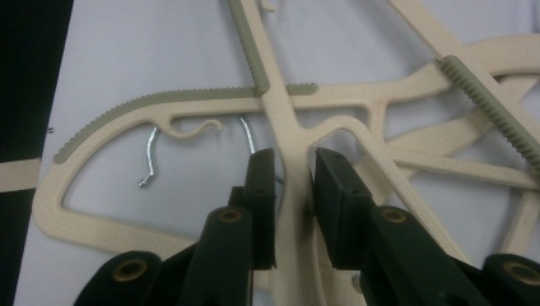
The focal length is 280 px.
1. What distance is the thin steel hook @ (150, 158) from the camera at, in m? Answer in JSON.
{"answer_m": 0.125}
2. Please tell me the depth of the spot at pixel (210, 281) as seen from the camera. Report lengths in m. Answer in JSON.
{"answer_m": 0.049}
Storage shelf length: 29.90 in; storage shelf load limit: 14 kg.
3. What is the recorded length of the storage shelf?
The recorded length of the storage shelf is 29.90 in.
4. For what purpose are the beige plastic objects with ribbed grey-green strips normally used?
Hanging clothes
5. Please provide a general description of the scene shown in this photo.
Several beige plastic clothes hangers with ribbed grey-green strips lie overlapping on a pale surface. Bent pieces of silvery metal wire are visible among them. The dark fingers of a gripper extend into view from the bottom of the photo.
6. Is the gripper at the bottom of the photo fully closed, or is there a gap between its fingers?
Open, with a gap
